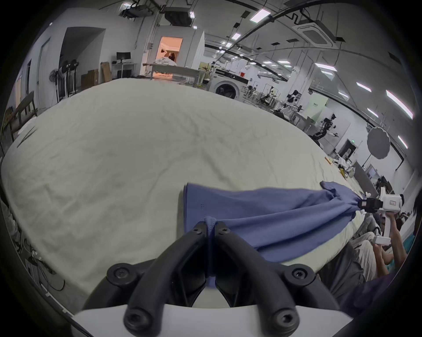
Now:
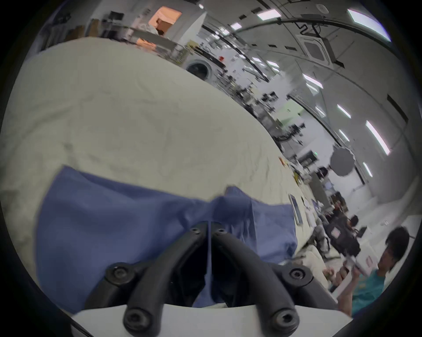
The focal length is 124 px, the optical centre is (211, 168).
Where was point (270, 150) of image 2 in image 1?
[316, 153]
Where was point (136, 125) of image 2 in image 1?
[247, 158]
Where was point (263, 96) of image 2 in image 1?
[287, 97]
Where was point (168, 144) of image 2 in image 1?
[269, 167]
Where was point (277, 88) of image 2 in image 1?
[297, 84]
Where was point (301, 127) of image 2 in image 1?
[332, 119]
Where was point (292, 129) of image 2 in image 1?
[324, 123]
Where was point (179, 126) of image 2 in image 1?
[265, 153]
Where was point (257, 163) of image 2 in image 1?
[313, 167]
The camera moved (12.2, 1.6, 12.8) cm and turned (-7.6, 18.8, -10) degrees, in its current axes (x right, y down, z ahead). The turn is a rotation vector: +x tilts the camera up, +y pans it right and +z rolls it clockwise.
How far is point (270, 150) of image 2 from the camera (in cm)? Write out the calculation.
Same point in image 1: (316, 153)
Lens distortion: too large to triangulate
Depth by eye ≈ 72.6 cm
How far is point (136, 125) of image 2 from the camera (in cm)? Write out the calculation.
Same point in image 1: (247, 158)
Lens distortion: too large to triangulate
Depth by eye ≈ 17.7 cm
